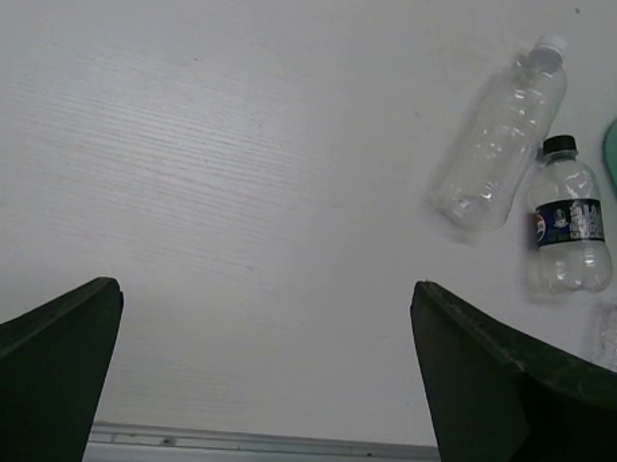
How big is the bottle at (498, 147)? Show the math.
Physical span ≈ 21.0 cm
Opposite edges: (461, 226), (552, 35)
Apparent span = √((552 - 461)² + (226 - 35)²) = 212 px
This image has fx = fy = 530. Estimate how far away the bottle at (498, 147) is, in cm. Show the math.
Distance from the camera = focal length · physical span / apparent span = 530 · 21.0 / 212 = 52.5 cm
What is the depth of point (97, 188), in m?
0.399
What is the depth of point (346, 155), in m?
0.471
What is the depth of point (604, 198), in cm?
57.6
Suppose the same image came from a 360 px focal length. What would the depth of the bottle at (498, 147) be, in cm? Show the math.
Distance from the camera = focal length · physical span / apparent span = 360 · 21.0 / 212 = 35.7 cm
